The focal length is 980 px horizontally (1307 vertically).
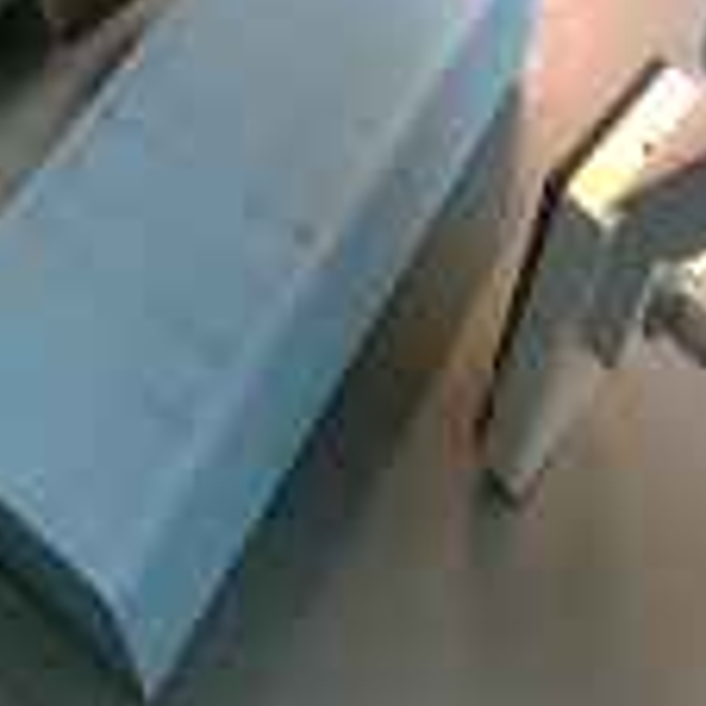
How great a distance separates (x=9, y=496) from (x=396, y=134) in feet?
0.196

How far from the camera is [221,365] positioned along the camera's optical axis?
0.112 m

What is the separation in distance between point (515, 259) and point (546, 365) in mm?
30

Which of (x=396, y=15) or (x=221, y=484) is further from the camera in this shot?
(x=396, y=15)

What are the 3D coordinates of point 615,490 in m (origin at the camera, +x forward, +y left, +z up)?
(0.134, -0.034, -0.014)

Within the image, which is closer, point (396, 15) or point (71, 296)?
point (71, 296)

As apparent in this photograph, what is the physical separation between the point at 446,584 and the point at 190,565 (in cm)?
3.4

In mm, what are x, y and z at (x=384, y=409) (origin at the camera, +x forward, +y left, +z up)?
(140, -4, -6)

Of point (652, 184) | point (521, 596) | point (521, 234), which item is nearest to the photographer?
point (652, 184)

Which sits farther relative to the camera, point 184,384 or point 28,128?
point 28,128

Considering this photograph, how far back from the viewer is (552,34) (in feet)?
0.570

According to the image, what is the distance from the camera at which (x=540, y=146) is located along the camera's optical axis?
0.531 feet

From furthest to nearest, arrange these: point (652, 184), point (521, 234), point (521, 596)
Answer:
point (521, 234) > point (521, 596) > point (652, 184)

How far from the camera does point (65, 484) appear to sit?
0.344ft

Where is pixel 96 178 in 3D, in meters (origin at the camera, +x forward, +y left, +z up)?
(0.124, 0.033, 0.017)

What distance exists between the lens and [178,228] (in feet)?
0.396

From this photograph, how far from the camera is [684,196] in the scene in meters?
0.104

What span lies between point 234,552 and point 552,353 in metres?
0.044

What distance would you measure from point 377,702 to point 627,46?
97 millimetres

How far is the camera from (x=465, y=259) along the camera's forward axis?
0.152 m

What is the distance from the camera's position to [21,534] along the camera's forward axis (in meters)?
0.106

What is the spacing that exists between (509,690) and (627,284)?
3.9cm

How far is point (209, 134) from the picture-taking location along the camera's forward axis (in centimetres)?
12.8
